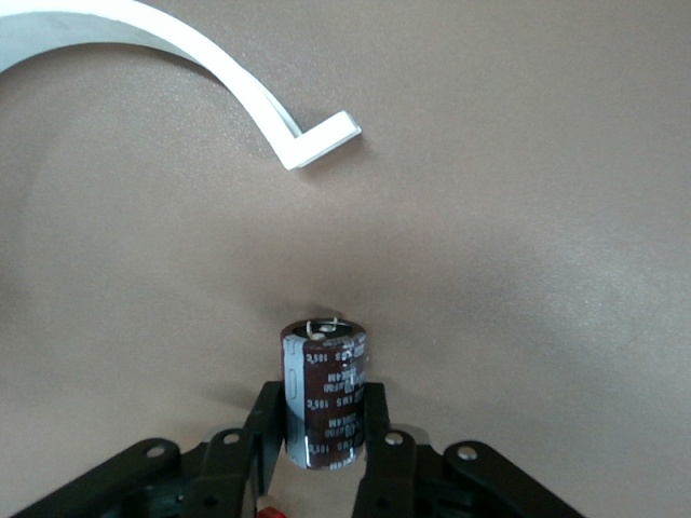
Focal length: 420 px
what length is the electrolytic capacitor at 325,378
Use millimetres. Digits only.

51

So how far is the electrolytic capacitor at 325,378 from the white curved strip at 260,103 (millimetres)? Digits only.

90

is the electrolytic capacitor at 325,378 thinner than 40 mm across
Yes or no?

Yes.

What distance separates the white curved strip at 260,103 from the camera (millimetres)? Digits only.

129

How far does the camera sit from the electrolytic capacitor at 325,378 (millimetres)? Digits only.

137

